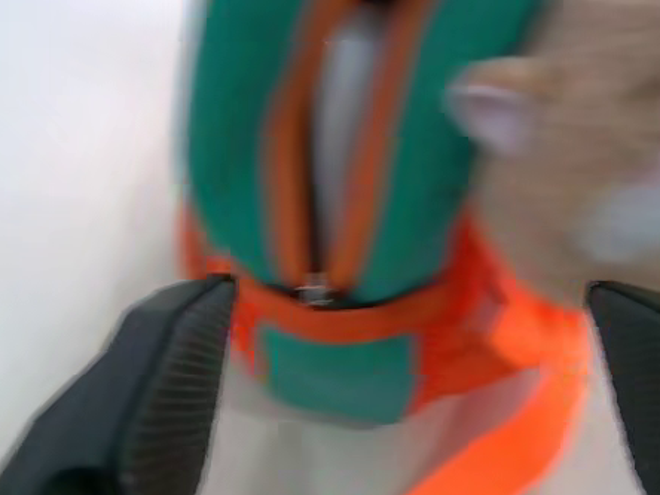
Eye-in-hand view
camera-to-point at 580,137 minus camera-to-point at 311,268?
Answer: Approximately -1.6 inches
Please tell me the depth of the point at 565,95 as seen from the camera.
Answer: Approximately 4.0 inches
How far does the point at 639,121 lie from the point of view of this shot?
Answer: Approximately 3.8 inches
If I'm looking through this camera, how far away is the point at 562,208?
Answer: Approximately 4.2 inches
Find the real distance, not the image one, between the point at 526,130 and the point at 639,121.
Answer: Approximately 0.7 inches
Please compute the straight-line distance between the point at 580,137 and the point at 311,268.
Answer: Approximately 2.7 inches
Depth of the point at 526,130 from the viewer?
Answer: Approximately 4.1 inches
